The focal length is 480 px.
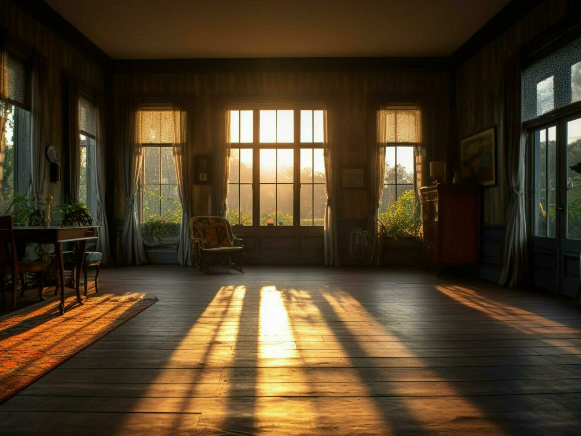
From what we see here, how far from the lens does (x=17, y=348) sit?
10.5 feet

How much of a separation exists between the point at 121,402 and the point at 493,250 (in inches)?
246

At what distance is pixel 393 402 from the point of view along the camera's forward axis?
2.35m

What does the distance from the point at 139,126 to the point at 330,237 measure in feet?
13.6

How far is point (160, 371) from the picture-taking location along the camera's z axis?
9.12 feet

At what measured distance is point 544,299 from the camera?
18.0 feet

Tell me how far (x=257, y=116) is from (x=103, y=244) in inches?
145

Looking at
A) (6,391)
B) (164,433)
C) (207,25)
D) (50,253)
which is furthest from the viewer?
(207,25)

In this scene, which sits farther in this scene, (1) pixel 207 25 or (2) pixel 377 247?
(2) pixel 377 247

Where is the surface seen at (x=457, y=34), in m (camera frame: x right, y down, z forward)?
(2.67, -2.94, 7.85)

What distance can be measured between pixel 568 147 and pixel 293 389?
4823mm

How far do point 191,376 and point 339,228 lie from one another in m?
6.63

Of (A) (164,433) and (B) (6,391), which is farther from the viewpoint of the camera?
(B) (6,391)

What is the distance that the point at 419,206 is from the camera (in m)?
8.99

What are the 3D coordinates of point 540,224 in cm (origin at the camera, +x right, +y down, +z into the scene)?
(320, 9, 632)

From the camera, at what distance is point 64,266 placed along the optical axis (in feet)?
19.2

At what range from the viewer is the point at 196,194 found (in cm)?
904

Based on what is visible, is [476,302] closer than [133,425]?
No

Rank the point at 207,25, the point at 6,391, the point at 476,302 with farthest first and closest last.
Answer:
the point at 207,25, the point at 476,302, the point at 6,391

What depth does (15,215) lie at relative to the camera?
5.86 meters

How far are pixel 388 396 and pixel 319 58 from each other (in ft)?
25.0

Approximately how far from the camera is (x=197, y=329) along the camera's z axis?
3.86 m

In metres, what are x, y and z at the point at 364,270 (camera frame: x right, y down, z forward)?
(1.25, 0.89, 8.29)
